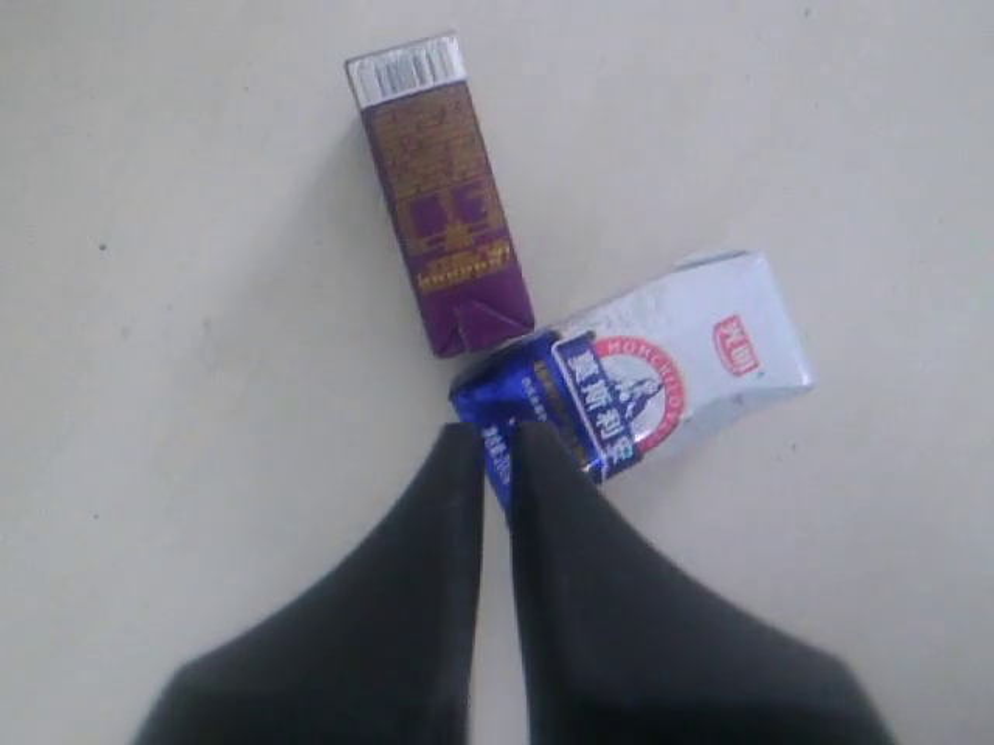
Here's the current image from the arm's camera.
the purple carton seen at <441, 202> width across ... 30 millimetres
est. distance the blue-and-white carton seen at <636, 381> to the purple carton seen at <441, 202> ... 75 millimetres
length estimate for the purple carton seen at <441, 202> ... 86 millimetres
